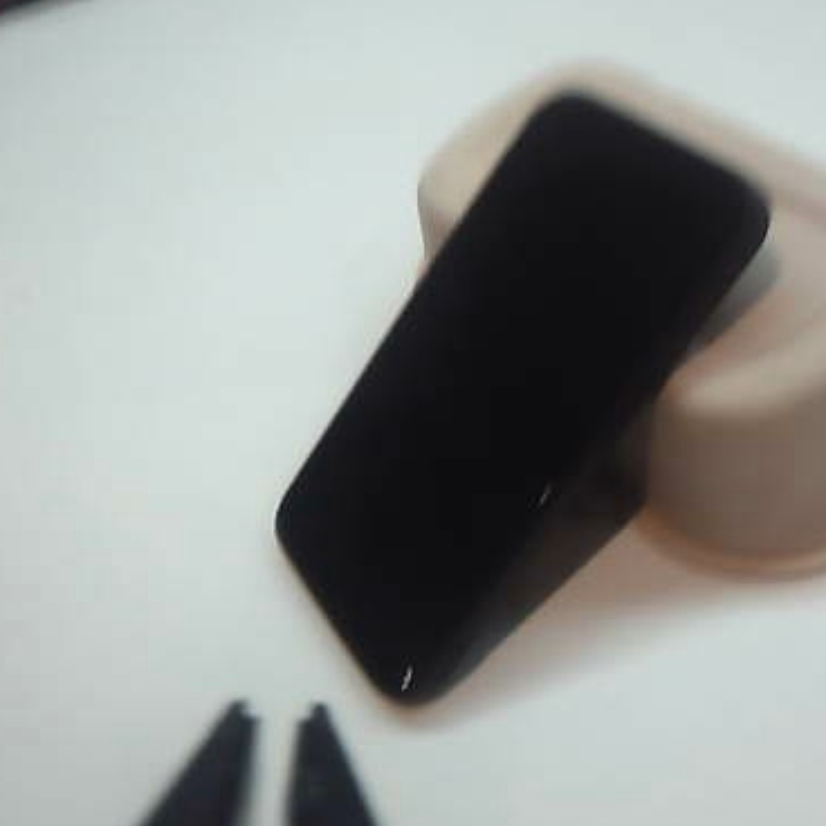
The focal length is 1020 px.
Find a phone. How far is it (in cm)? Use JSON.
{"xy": [432, 528], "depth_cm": 27.3}
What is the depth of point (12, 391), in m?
0.437
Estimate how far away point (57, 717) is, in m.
0.322
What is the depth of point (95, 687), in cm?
32.4
